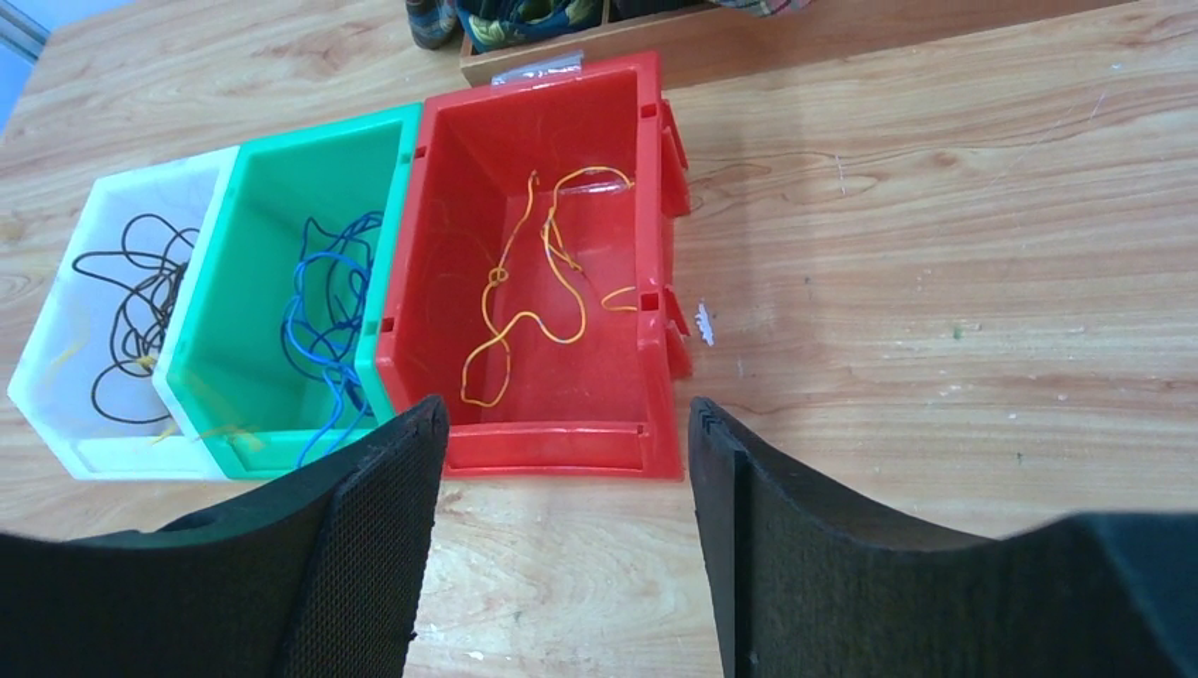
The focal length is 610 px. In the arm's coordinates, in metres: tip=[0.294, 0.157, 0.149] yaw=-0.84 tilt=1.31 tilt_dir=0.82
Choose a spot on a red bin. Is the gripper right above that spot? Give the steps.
Red bin: at (555, 147)
Where the gripper would land: (683, 503)
Offset right in the image ≈ -0.048 m
Offset up in the image ≈ 0.177 m
Image right, in the arm's axes = (cos(yaw), sin(yaw)) = (cos(-0.84), sin(-0.84)) = (0.667, -0.745)
Image up, in the arm's axes = (-sin(yaw), cos(yaw)) = (0.745, 0.667)
Move = offset right × image right + offset up × image up = -0.048 × (0.667, -0.745) + 0.177 × (0.745, 0.667) = (0.100, 0.154) m
Goal = tip + move = (0.294, 0.157) + (0.100, 0.154) = (0.394, 0.311) m
Distance to move = √(0.100² + 0.154²) = 0.184 m
Lined up (within 0.02 m)? 0.184 ≥ 0.02, so no
